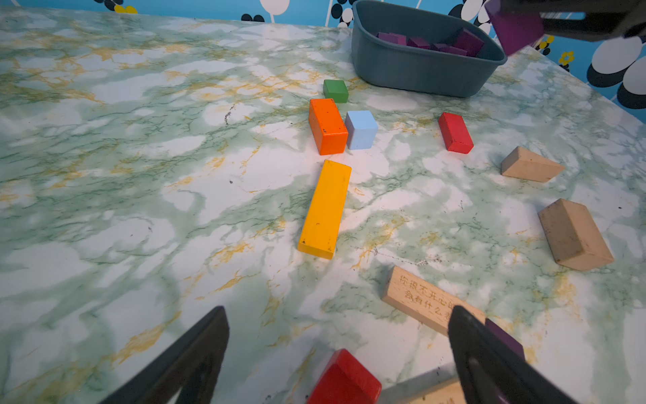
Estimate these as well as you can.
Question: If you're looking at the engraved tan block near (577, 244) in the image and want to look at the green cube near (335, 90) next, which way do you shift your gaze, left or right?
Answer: Left

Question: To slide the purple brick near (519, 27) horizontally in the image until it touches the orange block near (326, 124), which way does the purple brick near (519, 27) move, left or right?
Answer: Left

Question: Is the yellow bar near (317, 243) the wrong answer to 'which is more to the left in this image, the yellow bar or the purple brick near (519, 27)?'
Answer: No

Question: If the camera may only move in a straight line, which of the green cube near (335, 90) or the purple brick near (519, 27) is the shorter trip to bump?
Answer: The purple brick

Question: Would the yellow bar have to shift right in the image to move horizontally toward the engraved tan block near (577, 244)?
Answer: Yes

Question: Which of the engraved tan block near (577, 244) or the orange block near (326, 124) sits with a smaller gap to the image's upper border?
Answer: The orange block

